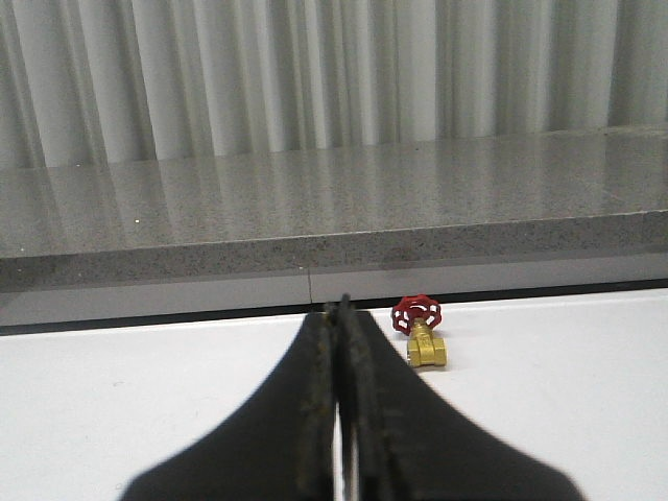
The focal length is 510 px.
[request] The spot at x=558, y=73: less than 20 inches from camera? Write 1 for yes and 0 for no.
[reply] 0
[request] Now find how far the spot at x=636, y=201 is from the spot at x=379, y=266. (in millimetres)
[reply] 313 millimetres
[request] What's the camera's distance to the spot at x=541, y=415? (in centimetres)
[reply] 41.1 centimetres
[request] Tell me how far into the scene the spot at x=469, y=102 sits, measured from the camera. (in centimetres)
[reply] 108.7 centimetres
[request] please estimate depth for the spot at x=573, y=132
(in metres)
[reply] 1.099 metres
